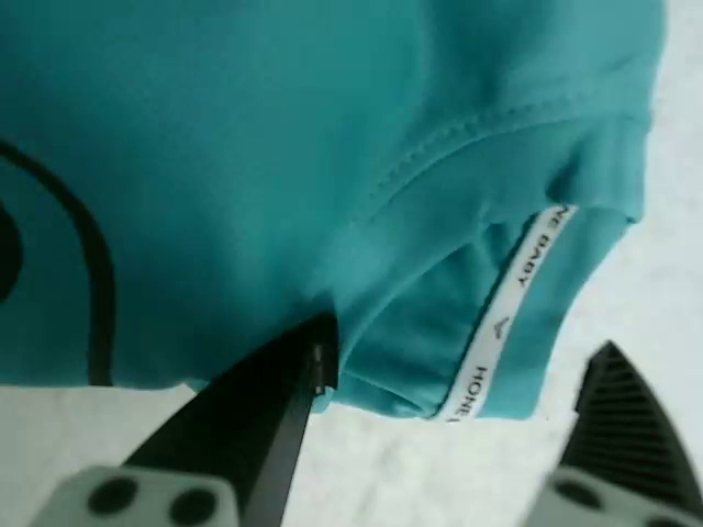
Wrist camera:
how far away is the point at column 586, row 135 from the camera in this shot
The depth is 11.2 centimeters.
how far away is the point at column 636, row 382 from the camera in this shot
The depth is 9.9 centimeters.
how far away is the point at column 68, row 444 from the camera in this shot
The depth is 15.7 centimeters.
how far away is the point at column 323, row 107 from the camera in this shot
The depth is 11.4 centimeters.
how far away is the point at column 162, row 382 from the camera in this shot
The depth is 13.9 centimeters.
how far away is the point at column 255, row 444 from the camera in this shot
The depth is 8.8 centimeters.
